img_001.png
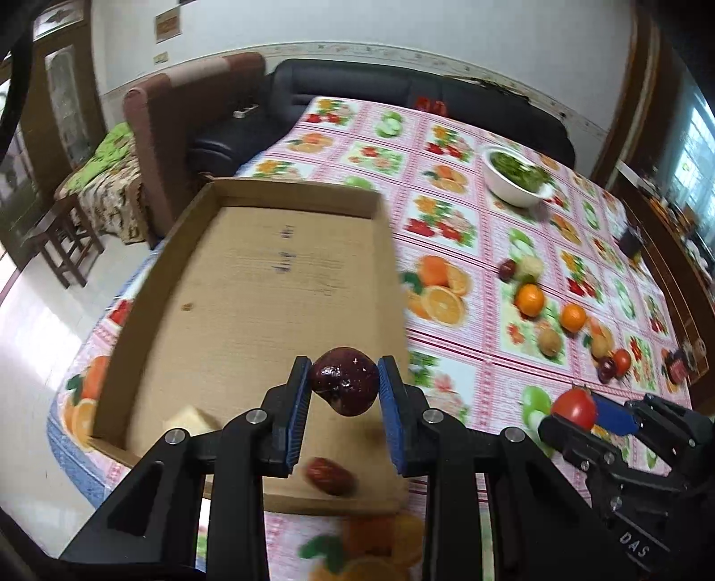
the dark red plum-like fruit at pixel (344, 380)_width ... 3.0 cm
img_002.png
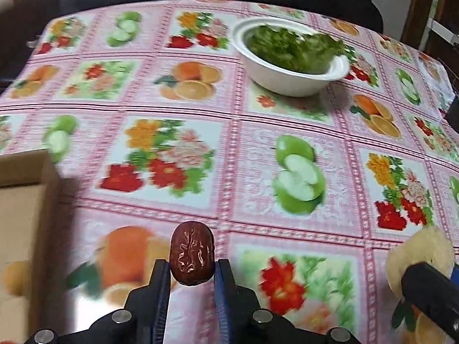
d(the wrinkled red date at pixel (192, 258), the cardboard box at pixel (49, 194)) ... 13.0 cm
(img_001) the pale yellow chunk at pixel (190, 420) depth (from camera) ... 13.6 cm
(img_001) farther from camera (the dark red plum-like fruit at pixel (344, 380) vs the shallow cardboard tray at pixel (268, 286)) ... The shallow cardboard tray
